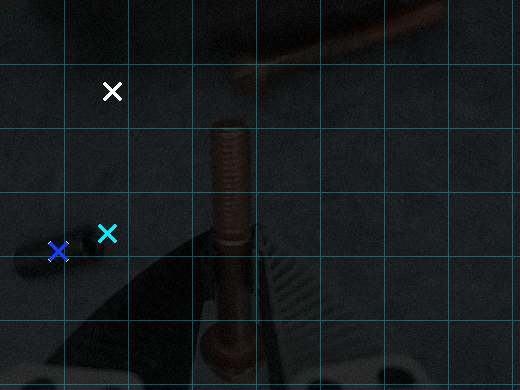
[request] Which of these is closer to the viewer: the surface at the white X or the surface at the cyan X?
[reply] Should be the surface at the white X.
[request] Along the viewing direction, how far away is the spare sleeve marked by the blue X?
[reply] Close to 18.7 centimetres.
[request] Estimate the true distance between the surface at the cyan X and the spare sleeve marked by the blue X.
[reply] ~2.1 centimetres
